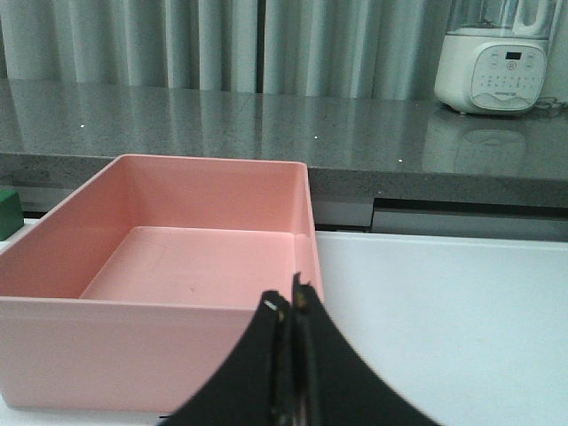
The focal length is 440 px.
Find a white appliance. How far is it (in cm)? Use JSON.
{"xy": [492, 67], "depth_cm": 89.0}
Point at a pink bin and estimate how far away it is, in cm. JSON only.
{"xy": [130, 288], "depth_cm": 45.9}
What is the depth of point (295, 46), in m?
1.135
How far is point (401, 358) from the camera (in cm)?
38.8
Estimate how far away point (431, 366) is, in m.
0.380
